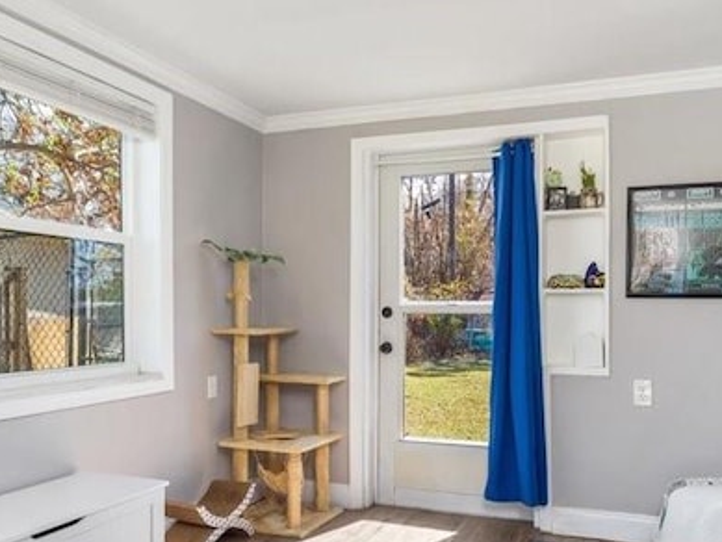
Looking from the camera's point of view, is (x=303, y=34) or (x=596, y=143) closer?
(x=303, y=34)

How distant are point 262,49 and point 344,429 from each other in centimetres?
212

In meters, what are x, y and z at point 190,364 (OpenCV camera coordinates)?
(-0.88, 0.49, 3.61)

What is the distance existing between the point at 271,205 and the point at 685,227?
2323 millimetres

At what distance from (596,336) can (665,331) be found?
34cm

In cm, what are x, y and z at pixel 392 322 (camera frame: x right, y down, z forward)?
(19, 31, 416)

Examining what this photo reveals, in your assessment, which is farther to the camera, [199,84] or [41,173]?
[199,84]

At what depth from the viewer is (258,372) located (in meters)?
3.93

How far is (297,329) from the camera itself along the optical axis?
4.19m

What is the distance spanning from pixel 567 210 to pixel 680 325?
0.80 meters

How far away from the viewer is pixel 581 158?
12.3 ft

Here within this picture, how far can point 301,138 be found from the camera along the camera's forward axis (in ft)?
14.0

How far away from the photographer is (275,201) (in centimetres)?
431

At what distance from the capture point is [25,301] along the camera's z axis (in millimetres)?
2884

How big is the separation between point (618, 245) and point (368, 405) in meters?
1.65

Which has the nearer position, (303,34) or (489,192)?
(303,34)

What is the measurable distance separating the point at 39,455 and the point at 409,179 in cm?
247

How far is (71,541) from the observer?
227 centimetres

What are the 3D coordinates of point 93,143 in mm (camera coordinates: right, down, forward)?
(-1213, -572, 3264)

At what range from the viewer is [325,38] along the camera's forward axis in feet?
9.98

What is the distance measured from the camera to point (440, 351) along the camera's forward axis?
403 centimetres
